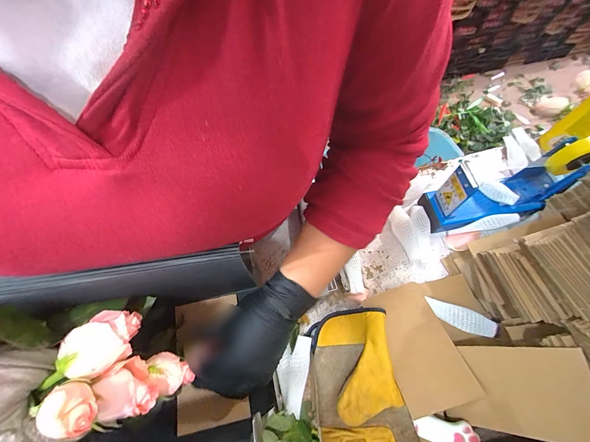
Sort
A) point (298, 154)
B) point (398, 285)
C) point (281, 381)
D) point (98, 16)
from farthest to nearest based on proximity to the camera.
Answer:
1. point (398, 285)
2. point (281, 381)
3. point (298, 154)
4. point (98, 16)

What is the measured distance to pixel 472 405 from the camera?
0.29 metres

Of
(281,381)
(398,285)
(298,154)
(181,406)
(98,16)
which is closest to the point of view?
(98,16)

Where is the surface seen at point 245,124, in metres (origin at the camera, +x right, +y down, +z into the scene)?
(-0.025, -0.050, 0.138)

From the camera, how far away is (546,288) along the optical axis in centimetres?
26.4

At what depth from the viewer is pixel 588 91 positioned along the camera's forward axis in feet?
2.12

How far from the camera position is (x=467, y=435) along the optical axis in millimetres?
288

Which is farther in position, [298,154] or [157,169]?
[298,154]

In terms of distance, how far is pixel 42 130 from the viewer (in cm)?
12.0

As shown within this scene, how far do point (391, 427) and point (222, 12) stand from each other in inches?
14.94

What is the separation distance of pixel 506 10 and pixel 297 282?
8.389 feet

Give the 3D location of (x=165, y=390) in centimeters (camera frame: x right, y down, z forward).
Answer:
(-10.2, 13.3, 21.1)

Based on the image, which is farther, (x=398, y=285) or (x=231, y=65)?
(x=398, y=285)

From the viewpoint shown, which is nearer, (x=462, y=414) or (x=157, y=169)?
(x=157, y=169)

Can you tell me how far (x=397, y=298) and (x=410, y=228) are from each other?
0.358ft

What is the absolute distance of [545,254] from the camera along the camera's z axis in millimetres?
254

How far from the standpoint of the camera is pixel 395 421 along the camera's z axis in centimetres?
28.8

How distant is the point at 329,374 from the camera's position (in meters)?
0.33

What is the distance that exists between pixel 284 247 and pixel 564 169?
0.41 meters

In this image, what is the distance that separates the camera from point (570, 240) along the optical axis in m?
0.23

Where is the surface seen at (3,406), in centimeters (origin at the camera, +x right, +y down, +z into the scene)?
(-18.7, 11.9, 17.2)

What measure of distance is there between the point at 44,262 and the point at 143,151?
101 millimetres

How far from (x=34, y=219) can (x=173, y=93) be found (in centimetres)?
9.9
